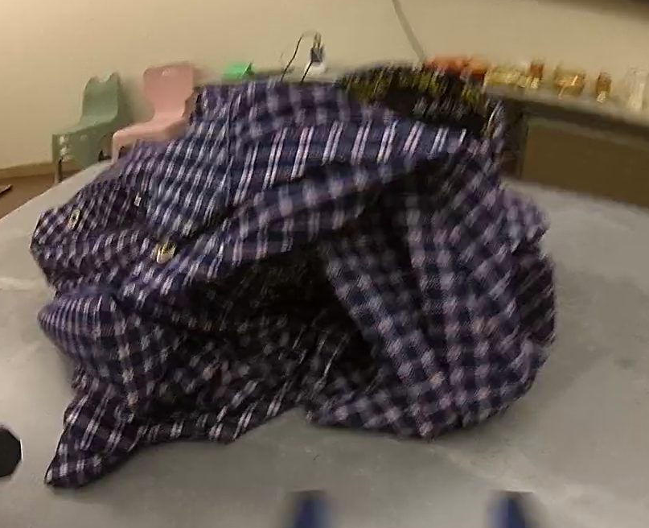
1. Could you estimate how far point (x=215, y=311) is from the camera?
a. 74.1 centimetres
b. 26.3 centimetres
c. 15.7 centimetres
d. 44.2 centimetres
b.
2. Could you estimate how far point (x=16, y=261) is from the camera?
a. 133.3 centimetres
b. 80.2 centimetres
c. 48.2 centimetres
c.
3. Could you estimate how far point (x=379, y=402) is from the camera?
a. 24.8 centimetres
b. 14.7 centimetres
a.
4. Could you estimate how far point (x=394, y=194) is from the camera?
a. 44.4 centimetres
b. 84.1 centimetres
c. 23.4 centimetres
c.
